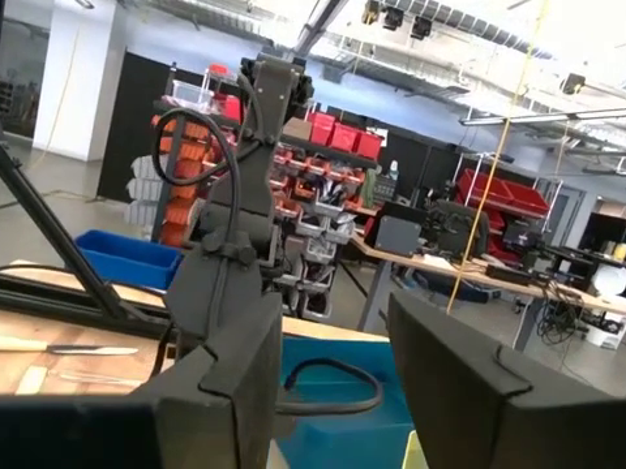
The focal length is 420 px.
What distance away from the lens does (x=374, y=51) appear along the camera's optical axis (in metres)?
4.625

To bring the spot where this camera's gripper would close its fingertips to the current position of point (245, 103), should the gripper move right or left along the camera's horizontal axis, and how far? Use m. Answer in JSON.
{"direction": "left", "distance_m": 0.077}

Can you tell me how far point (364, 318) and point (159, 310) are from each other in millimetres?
2243

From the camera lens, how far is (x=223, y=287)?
277 millimetres

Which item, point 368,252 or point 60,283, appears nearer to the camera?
point 60,283

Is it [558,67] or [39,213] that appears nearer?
[39,213]

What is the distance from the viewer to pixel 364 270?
4.556 metres

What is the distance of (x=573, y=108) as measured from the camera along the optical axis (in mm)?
4657

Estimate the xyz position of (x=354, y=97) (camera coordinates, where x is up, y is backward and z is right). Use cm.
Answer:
(160.7, -494.1, 47.3)

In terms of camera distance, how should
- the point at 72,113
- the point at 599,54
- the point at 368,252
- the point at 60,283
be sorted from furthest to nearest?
the point at 72,113, the point at 599,54, the point at 368,252, the point at 60,283

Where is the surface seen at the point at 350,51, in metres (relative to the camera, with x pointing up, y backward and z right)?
(2.017, -4.646, 0.403)

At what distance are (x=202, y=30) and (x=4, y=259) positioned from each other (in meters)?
3.425

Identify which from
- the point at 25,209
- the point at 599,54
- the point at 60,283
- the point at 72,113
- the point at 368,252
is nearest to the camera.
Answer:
the point at 25,209

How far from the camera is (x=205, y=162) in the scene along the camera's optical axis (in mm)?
2422

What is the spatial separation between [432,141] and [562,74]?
1431 millimetres

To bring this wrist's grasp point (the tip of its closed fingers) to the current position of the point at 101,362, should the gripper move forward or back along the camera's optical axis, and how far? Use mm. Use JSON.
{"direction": "forward", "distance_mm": 392}

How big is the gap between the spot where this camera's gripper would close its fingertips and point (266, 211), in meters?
0.280

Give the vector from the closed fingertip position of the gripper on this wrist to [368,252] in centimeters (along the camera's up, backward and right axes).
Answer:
(-7.5, -214.7, 28.6)

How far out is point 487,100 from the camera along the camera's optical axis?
15.838 feet

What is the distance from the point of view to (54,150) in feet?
15.667

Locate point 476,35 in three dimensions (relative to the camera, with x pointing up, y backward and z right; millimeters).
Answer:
(1855, -3976, 1521)

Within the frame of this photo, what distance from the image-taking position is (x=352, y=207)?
2.302 m

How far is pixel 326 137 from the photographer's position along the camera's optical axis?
220.3 cm

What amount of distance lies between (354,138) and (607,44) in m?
3.180

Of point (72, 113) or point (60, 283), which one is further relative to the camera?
point (72, 113)

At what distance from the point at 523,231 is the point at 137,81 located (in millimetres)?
4126

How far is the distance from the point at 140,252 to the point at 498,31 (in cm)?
359.8
